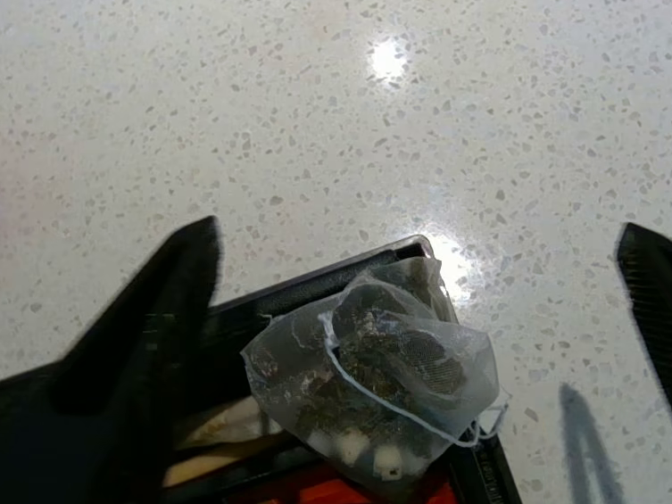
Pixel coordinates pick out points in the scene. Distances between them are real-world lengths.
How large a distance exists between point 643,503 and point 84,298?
0.240m

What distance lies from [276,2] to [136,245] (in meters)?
0.133

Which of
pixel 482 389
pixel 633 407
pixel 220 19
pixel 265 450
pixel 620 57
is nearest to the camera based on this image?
pixel 482 389

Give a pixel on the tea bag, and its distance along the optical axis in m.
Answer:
(372, 368), 0.118 m

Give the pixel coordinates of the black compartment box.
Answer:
(326,284)

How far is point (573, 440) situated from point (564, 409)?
0.45 inches

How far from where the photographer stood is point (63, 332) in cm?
25.7

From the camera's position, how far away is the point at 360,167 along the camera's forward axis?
25.4 centimetres

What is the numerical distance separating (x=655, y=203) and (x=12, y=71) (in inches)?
12.10

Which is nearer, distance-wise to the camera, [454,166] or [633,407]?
[633,407]

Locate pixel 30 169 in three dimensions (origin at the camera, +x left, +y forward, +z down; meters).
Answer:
(0.144, 0.284, -0.039)

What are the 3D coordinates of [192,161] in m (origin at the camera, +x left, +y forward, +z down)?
(0.065, 0.270, -0.041)

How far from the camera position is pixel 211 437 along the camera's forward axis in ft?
0.517

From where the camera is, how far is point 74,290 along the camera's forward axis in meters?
0.262

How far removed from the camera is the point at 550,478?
0.684 ft

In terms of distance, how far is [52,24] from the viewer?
30.5cm

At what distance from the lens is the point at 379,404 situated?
11.8cm

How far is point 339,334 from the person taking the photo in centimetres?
12.1

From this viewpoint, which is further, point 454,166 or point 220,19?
point 220,19
